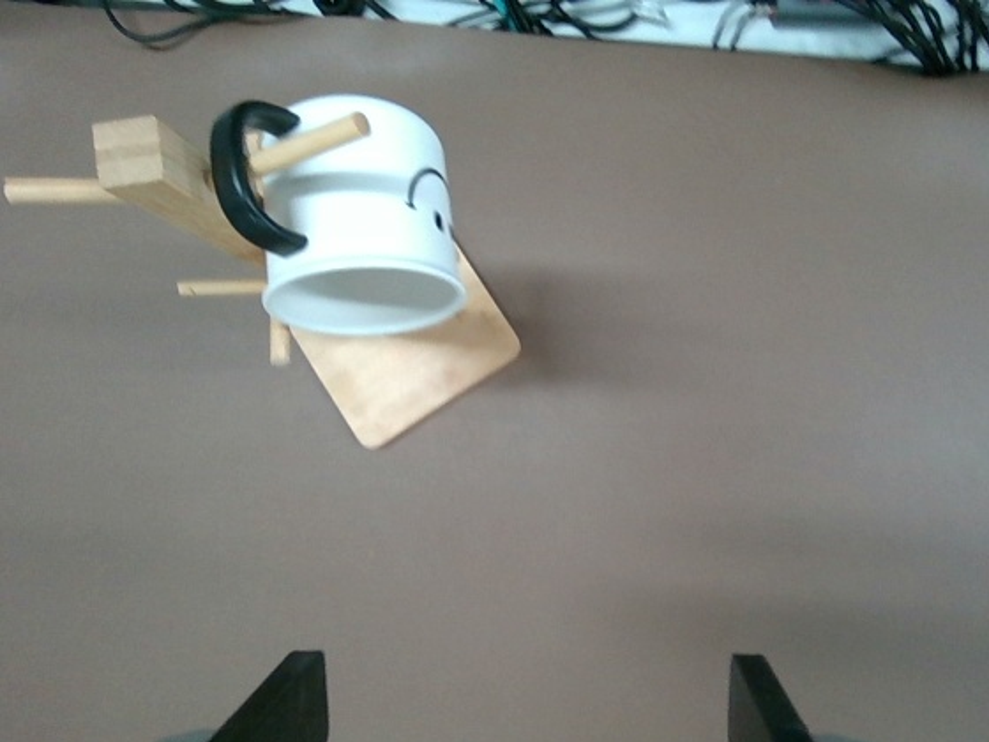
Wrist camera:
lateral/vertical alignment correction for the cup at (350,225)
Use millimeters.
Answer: left: 85 mm and up: 139 mm
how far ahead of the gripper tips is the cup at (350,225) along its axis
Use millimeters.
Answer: around 141 mm
